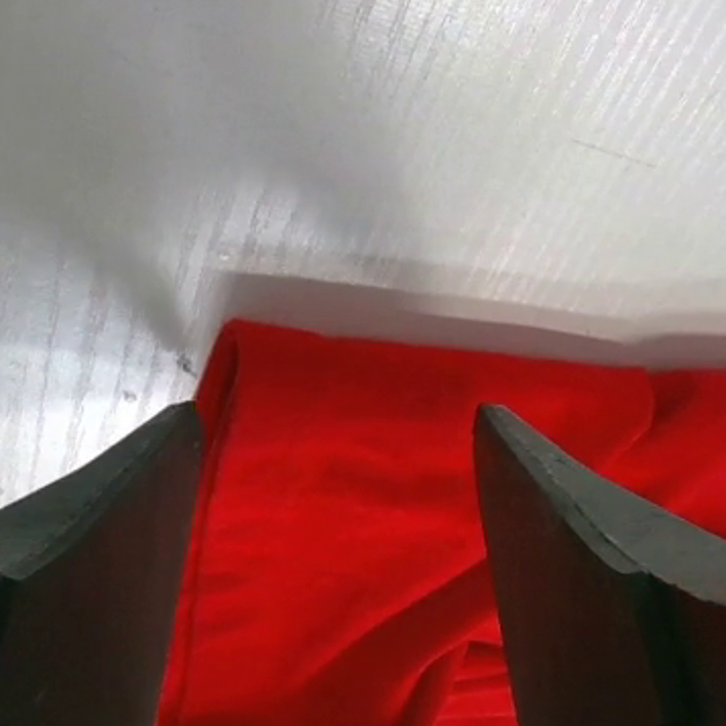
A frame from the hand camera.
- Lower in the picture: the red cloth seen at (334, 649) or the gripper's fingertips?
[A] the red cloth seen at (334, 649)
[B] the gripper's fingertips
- [A]
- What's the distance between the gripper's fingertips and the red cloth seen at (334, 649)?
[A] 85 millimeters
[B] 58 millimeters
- [A]
